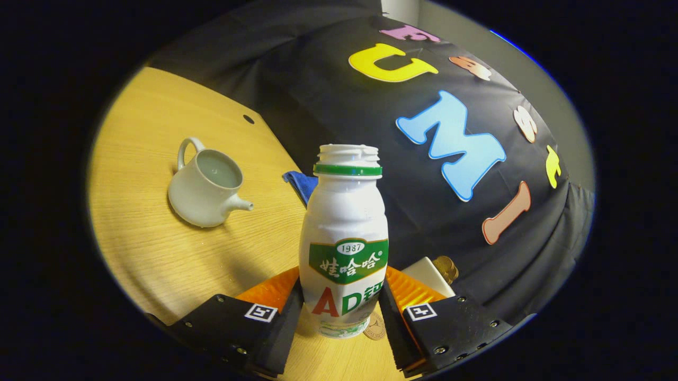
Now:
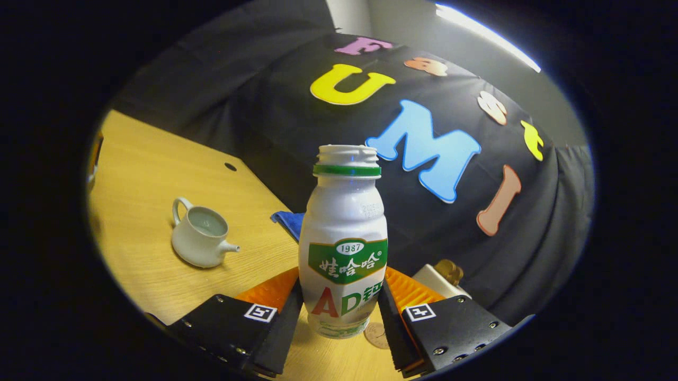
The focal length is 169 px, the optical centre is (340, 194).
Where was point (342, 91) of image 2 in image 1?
[382, 68]
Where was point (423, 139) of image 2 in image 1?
[454, 132]
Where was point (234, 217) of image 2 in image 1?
[244, 170]
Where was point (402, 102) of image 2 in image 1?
[441, 93]
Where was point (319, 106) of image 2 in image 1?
[355, 77]
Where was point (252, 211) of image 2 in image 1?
[264, 167]
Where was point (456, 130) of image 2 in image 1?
[487, 134]
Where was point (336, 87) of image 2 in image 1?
[376, 63]
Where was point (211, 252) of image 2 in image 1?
[215, 207]
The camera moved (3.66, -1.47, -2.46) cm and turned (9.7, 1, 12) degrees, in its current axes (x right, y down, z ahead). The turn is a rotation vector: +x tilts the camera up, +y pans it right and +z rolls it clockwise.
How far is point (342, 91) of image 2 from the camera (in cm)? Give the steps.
Match in image 1: (382, 68)
Lens distortion: too large to triangulate
Depth by eye ≈ 57.9 cm
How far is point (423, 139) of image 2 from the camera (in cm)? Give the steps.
Match in image 1: (454, 132)
Lens distortion: too large to triangulate
Depth by eye ≈ 49.2 cm
